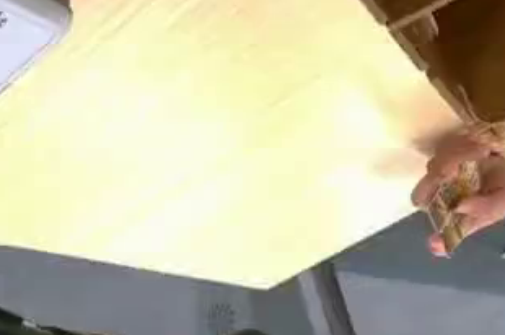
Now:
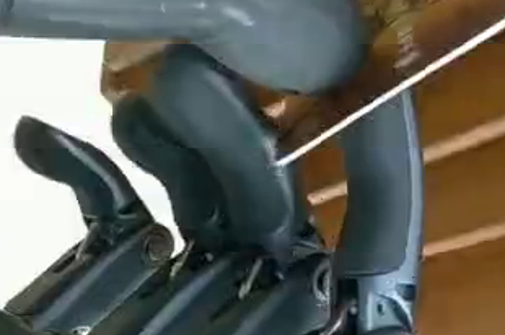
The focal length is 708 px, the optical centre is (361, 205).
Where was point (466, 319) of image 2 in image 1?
out of view
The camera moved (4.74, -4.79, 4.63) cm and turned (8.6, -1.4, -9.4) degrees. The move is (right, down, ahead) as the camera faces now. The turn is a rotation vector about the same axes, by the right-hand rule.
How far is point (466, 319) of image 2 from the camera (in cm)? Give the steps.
Match in image 1: out of view, so can't triangulate
Depth by eye ≈ 23.6 cm
